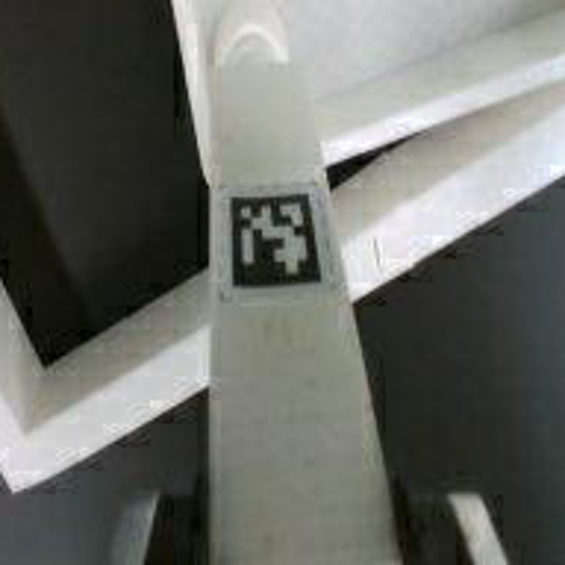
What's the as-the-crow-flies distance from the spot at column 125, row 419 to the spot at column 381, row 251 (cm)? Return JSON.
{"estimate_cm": 13.9}
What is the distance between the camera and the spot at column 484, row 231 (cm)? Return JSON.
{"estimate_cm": 26.0}
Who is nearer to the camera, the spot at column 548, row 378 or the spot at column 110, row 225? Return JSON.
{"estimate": "spot at column 110, row 225"}
